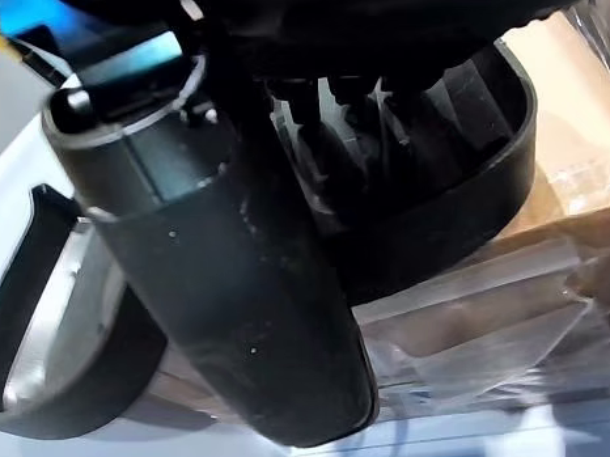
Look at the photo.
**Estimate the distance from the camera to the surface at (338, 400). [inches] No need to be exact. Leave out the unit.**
3

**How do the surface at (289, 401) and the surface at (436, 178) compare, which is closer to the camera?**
surface at (289, 401)

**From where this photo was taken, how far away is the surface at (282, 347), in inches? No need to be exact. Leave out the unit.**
3

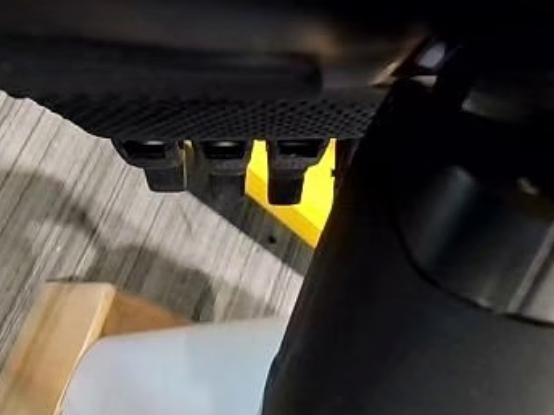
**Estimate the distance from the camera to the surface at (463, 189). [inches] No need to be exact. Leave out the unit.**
2

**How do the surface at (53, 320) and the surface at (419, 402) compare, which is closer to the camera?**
surface at (419, 402)

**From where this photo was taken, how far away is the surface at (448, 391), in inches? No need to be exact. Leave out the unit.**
3

